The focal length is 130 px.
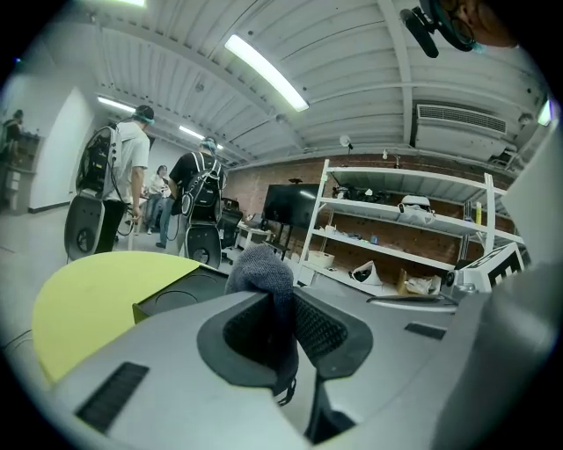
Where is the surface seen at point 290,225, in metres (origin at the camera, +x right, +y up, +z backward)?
(0.194, -0.067, -2.328)

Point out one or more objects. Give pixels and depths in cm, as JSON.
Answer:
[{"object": "box", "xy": [171, 297], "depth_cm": 21.3}, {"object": "cloth", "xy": [261, 269], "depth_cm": 10.0}]

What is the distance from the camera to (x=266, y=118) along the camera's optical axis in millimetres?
2118

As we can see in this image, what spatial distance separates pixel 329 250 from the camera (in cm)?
219.1

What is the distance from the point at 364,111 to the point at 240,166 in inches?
163.62

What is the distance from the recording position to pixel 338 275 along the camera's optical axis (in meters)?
1.423

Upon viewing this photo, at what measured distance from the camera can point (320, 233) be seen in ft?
5.492

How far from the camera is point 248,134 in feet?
10.374

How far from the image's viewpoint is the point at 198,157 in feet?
3.305

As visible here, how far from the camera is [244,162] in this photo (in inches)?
182.30

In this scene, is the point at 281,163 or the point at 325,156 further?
the point at 281,163

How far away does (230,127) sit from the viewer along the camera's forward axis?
9.607 feet

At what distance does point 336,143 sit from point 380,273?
2.649m

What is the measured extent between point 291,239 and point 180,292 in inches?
98.85

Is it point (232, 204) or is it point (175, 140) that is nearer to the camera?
point (232, 204)

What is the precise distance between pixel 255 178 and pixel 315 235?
106.69 inches

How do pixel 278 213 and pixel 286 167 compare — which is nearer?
pixel 278 213

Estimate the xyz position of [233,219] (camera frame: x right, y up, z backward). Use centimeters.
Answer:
(-77.8, 4.0, -218.9)
